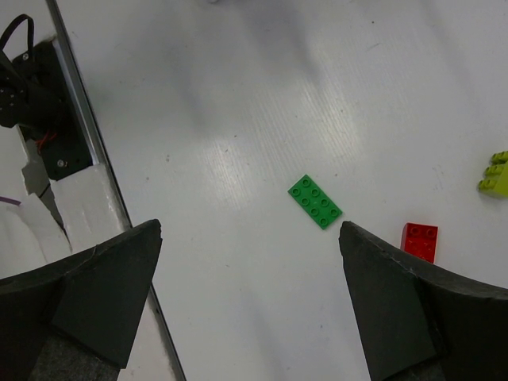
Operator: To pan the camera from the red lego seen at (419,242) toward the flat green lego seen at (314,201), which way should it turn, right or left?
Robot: left
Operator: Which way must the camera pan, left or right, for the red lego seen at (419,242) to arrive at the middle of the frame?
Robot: right
